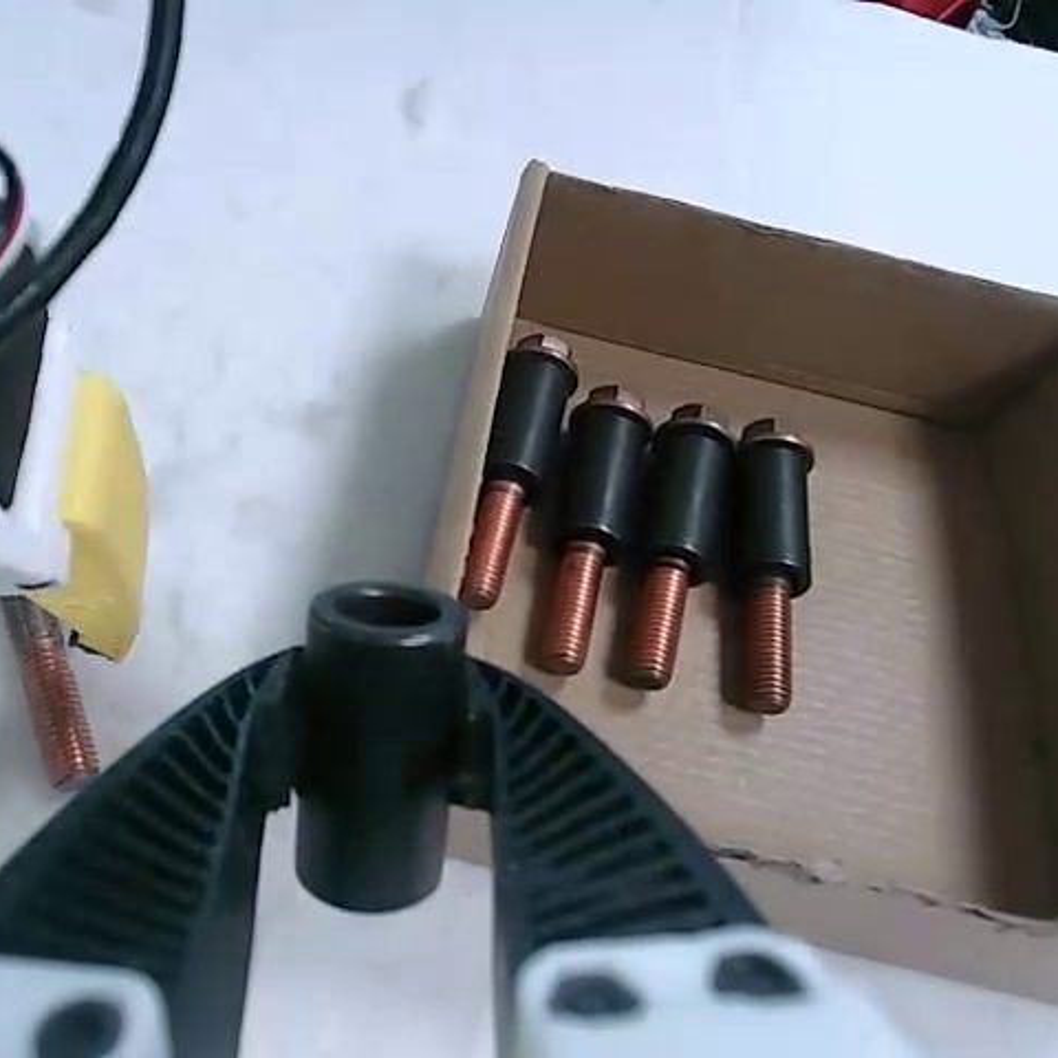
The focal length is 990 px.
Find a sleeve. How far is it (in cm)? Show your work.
Position in the image: (382, 761)
Opposite edges: (382, 583), (382, 911)
Size in pixels = 911 - 583 = 328 px
Physical size ≈ 4.2 cm
Distance = focal length · physical size / size in pixels = 990 · 4.2 / 328 = 12.7 cm
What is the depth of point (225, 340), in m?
0.26
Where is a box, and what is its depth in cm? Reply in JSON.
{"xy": [754, 289], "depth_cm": 24.9}
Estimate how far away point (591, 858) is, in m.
0.09
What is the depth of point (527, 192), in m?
0.23
